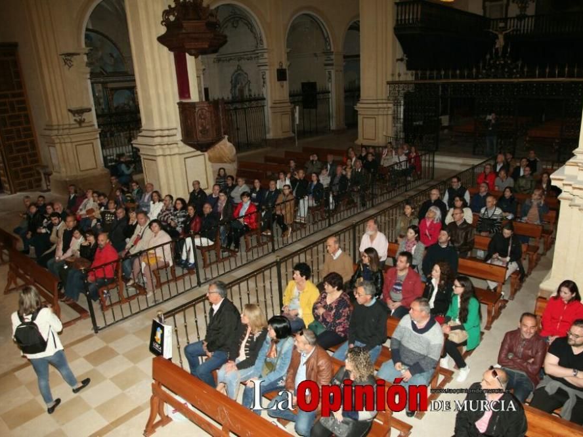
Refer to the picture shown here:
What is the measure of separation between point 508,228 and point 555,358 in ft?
9.91

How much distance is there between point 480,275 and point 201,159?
25.1ft

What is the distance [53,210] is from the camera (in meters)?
10.1

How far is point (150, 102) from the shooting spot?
11.1 metres

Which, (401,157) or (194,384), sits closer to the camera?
(194,384)

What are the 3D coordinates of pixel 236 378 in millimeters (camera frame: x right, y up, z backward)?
(-597, -1754, -5061)

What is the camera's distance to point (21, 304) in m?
5.18

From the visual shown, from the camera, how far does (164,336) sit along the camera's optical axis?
5.01 m

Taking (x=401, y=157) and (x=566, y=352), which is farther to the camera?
(x=401, y=157)

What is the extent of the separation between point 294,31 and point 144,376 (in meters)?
22.0

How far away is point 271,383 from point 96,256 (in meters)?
4.31

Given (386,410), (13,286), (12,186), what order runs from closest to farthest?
(386,410) < (13,286) < (12,186)

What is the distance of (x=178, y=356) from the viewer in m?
6.44

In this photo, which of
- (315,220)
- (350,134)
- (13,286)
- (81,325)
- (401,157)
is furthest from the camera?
(350,134)

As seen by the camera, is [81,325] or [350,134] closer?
[81,325]

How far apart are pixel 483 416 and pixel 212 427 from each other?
96.8 inches

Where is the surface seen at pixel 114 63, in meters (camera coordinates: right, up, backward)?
(-8.80, 7.70, -23.24)

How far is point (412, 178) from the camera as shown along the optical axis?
1418cm

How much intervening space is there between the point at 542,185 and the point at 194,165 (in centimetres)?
828

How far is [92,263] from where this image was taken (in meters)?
7.96

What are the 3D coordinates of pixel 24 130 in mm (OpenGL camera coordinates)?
(-9316, 3064, -16413)

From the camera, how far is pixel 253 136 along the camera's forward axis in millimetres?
21614

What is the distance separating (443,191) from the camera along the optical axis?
43.9 feet
